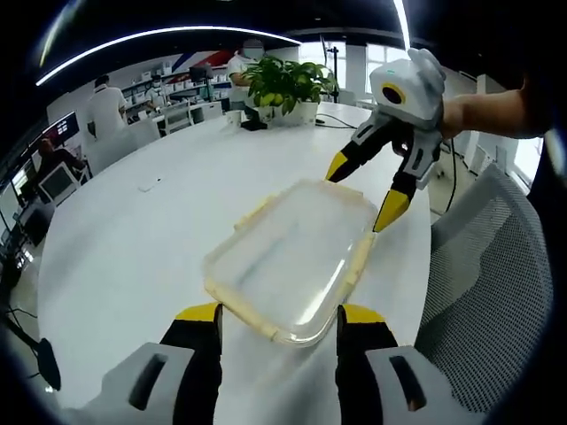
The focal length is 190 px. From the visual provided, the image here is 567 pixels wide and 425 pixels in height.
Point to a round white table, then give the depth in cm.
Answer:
(142, 248), 23.7 cm

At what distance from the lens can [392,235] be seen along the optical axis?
250 mm

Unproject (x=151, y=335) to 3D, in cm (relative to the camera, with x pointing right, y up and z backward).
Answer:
(-14.4, -12.9, -14.0)

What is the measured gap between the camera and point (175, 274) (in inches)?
8.09

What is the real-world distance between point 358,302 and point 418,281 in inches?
3.78

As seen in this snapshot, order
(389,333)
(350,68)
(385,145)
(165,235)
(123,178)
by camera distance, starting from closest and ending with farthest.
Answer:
(389,333), (165,235), (123,178), (385,145), (350,68)

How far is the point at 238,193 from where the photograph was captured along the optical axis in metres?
0.338

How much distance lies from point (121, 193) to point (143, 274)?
0.342m

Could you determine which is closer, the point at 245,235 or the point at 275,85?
the point at 245,235

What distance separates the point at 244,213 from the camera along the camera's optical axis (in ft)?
0.962

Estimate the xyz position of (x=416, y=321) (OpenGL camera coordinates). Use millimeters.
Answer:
(153, -116, -146)

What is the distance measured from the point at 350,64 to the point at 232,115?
220.91 inches

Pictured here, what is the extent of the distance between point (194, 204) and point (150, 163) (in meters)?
0.400

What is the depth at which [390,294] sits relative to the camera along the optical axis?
0.179m

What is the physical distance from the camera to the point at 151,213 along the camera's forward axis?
0.991 ft

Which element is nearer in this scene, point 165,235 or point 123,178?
point 165,235

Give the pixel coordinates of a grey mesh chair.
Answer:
(483, 301)

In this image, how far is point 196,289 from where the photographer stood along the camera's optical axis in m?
0.193

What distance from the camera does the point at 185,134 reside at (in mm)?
783
